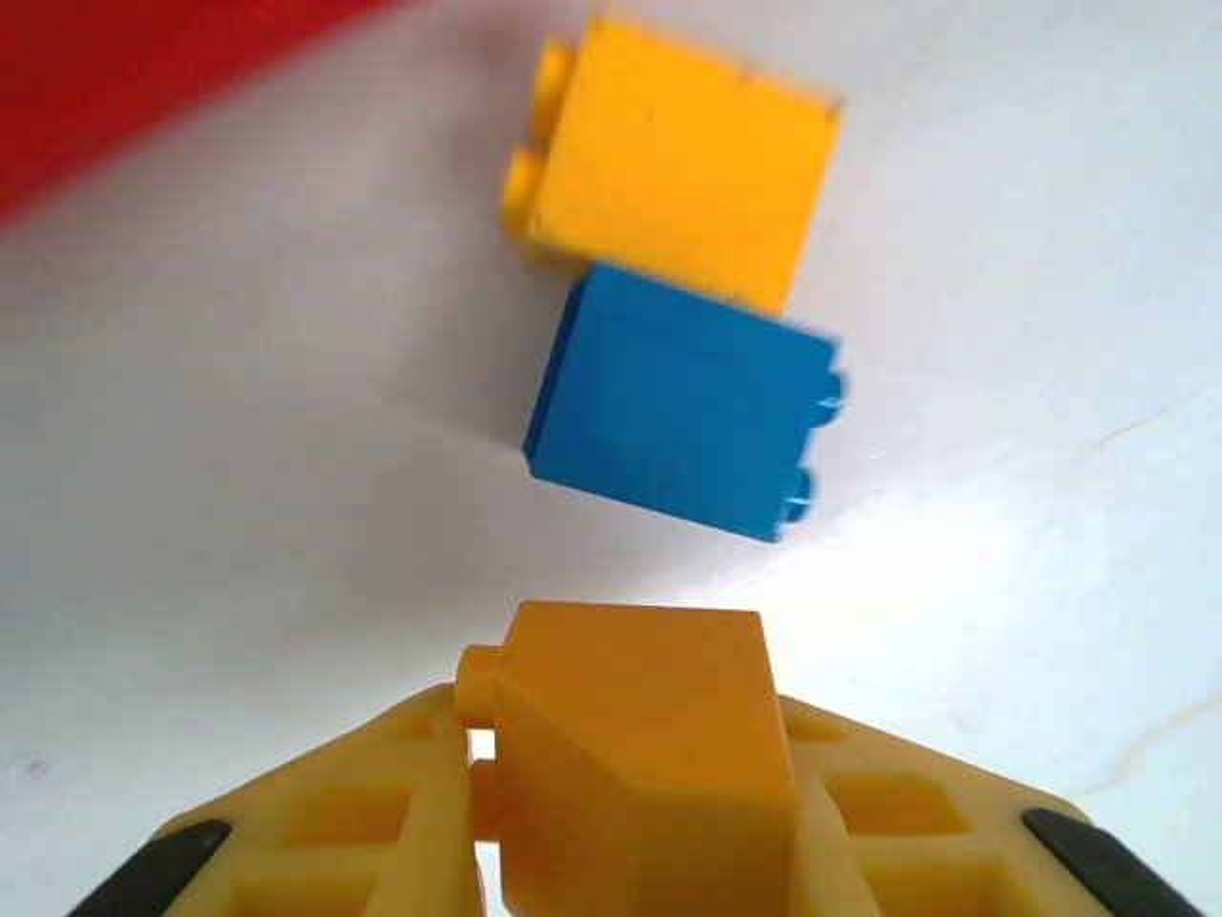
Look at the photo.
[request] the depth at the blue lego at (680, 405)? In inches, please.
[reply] 4.2 inches, roughly.
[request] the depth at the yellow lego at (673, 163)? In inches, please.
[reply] 4.1 inches, roughly.
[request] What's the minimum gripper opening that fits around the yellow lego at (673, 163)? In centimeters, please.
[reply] Just about 4.3 centimeters.
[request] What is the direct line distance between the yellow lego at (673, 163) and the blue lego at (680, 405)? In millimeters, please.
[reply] ~34 millimeters
